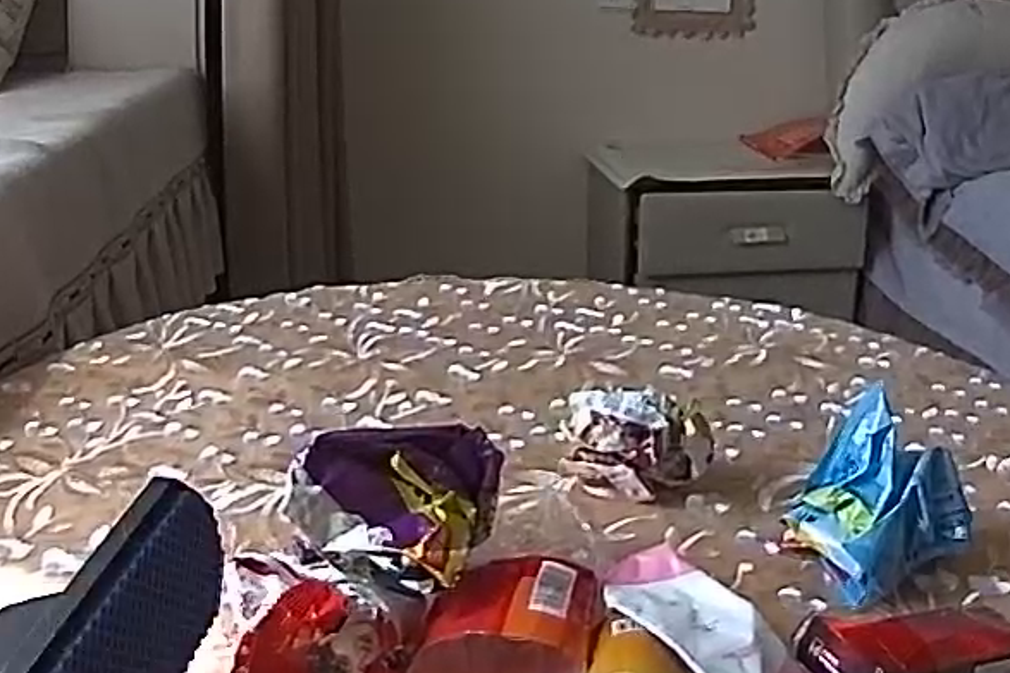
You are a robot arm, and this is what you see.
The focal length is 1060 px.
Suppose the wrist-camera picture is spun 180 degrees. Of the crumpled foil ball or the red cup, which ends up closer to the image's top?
the red cup
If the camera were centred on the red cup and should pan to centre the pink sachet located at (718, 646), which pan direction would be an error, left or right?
left
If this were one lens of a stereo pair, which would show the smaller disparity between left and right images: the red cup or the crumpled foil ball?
the crumpled foil ball
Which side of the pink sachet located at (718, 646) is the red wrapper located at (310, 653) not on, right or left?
right
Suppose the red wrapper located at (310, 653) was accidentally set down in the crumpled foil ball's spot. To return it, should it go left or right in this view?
left
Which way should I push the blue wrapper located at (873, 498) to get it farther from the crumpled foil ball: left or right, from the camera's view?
right
